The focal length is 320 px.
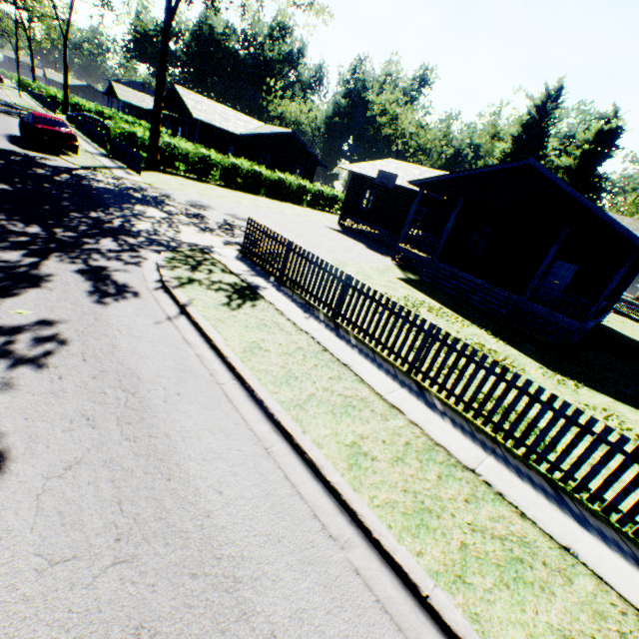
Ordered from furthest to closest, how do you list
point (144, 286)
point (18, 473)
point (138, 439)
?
point (144, 286)
point (138, 439)
point (18, 473)

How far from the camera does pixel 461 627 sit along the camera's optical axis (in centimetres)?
282

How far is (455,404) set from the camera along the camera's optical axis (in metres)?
6.27

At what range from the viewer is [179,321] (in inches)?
239

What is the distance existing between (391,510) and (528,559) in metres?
1.65

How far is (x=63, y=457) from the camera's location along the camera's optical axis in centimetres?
316

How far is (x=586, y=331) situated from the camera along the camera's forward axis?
17.3 m

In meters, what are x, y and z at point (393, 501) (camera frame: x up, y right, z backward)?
(-2.16, 0.88, -3.78)

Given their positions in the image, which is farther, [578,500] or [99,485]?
[578,500]

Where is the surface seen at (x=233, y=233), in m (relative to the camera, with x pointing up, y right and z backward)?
(3.68, -3.68, -13.61)

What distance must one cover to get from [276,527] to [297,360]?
300 centimetres

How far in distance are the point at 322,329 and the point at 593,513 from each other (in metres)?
5.48

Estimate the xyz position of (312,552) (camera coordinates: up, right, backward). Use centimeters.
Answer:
(-226, -7, -310)

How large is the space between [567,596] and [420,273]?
654 inches

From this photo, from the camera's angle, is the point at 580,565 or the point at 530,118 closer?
the point at 580,565

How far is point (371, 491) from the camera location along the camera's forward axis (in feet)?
12.5

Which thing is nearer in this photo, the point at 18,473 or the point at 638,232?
the point at 18,473

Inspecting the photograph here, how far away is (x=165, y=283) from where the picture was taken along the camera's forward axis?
7105 millimetres

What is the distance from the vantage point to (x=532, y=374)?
9.45 meters

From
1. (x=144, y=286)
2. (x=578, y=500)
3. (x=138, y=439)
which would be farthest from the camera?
(x=144, y=286)

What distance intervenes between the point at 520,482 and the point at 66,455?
19.3ft

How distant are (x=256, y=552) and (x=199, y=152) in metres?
28.9

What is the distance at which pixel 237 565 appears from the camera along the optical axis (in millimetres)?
2807
